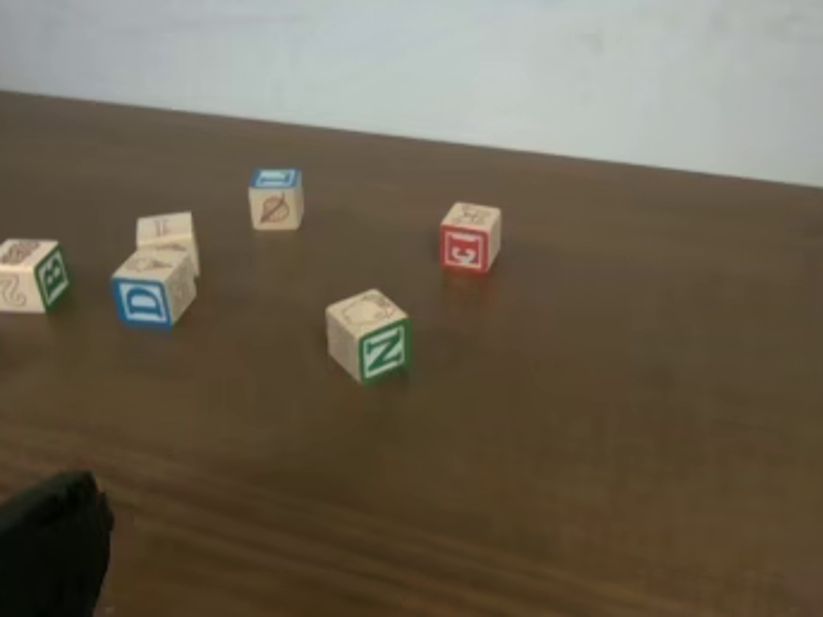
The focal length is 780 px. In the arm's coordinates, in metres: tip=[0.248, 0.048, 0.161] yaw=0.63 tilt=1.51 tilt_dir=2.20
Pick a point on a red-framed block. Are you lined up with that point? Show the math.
Red-framed block: at (467, 235)
Where the gripper would land if it went straight down: below the picture
Offset right in the picture ~ -0.002 m
Offset up in the picture ~ 0.340 m
Picture right, in the arm's axes = (cos(yaw), sin(yaw)) = (cos(0.63), sin(0.63)) = (0.808, 0.589)
Picture up, in the arm's axes = (-sin(yaw), cos(yaw)) = (-0.589, 0.808)
Move = offset right * picture right + offset up * picture up = -0.002 * (0.808, 0.589) + 0.340 * (-0.589, 0.808) = (-0.202, 0.274) m
Target = tip + move = (0.248, 0.048) + (-0.202, 0.274) = (0.046, 0.322) m
Distance to move = sqrt((-0.202)**2 + 0.274**2) = 0.340 m
Lined up (within 0.02 m)? 0.340 >= 0.02, so no
